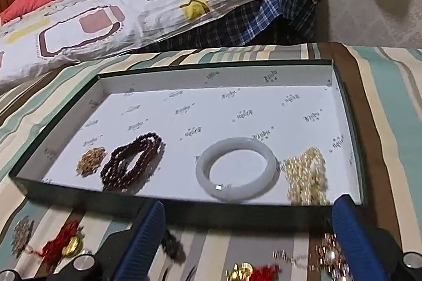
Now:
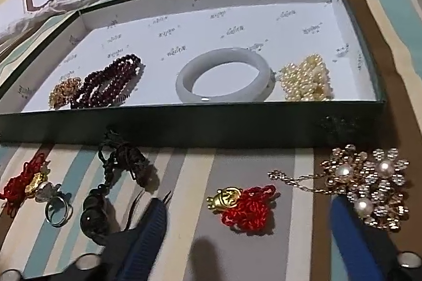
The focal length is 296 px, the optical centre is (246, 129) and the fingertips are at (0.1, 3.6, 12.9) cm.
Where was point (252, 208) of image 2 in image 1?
out of view
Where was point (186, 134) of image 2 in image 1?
[206, 217]
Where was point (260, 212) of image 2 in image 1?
out of view
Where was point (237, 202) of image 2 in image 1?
[249, 277]
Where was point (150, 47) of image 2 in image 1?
[169, 124]
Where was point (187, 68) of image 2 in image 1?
[205, 155]
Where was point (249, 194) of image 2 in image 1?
[259, 272]
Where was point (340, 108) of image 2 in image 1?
[331, 208]
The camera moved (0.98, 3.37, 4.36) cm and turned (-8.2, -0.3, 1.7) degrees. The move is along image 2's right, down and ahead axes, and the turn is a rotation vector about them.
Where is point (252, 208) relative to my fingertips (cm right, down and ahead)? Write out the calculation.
Same point in image 1: out of view, so can't triangulate
Depth ≈ 13.5 cm
Right of the camera = (x − centre x) × depth / focal length = (252 − 246) × 13.5 / 296 = 0.3 cm
Down from the camera = (y − centre y) × depth / focal length = (208 − 129) × 13.5 / 296 = 3.6 cm
Offset = (right, down, depth) − fingertips = (0.3, 3.6, 13.5) − (0.1, 3.6, 12.9) = (0.2, 0.0, 0.6) cm
Between the fingers? maybe
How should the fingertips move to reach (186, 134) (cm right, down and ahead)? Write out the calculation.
Same point in image 1: (206, 217)
Lens distortion: too large to triangulate
Depth ≈ 16.8 cm
Right of the camera = (x − centre x) × depth / focal length = (186 − 246) × 16.8 / 296 = -3.4 cm
Down from the camera = (y − centre y) × depth / focal length = (134 − 129) × 16.8 / 296 = 0.3 cm
Offset = (right, down, depth) − fingertips = (-3.4, 0.3, 16.8) − (0.1, 3.6, 12.9) = (-3.5, -3.3, 3.9) cm
Between the fingers? no
